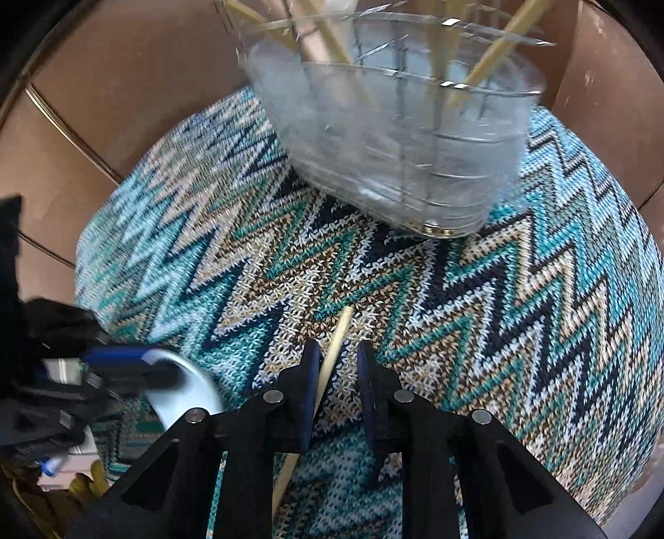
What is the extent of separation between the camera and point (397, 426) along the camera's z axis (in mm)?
69

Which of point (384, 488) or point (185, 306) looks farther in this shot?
point (185, 306)

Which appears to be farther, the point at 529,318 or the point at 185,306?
the point at 185,306

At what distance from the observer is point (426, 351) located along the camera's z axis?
0.116 metres

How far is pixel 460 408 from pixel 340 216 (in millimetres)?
125

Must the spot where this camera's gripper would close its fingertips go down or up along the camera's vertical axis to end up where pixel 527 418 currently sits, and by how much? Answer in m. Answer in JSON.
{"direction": "down", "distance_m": 0.034}

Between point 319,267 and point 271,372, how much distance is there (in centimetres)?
6.2

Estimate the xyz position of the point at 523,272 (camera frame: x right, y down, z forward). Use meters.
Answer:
(0.107, -0.006, 0.118)

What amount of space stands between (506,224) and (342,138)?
110 millimetres

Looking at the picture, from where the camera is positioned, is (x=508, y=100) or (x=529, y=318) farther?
(x=529, y=318)

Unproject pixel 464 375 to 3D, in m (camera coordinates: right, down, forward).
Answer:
(0.061, 0.045, 0.108)

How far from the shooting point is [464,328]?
0.116 meters

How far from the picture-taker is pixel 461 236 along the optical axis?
125mm

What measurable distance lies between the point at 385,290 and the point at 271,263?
0.220 ft

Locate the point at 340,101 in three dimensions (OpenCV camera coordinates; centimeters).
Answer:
(0.1, -6.6, 7.7)

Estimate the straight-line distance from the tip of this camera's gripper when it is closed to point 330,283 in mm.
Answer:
37

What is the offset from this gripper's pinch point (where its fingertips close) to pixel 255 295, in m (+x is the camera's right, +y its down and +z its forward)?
(-0.048, -0.029, 0.012)

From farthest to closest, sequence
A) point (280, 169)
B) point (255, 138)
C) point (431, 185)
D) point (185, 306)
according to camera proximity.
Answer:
point (255, 138) → point (280, 169) → point (185, 306) → point (431, 185)

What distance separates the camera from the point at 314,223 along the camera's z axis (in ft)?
0.494

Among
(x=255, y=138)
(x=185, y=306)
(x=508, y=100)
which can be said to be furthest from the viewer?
(x=255, y=138)

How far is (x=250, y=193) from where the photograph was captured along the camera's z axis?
16.9 centimetres

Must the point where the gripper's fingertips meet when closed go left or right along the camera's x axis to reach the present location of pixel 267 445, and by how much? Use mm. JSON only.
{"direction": "left", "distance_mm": 21}

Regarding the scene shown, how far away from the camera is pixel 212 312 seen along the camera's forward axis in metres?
0.142

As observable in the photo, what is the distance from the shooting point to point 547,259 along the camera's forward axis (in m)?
0.117

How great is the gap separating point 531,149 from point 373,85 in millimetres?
180

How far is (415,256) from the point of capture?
13.4cm
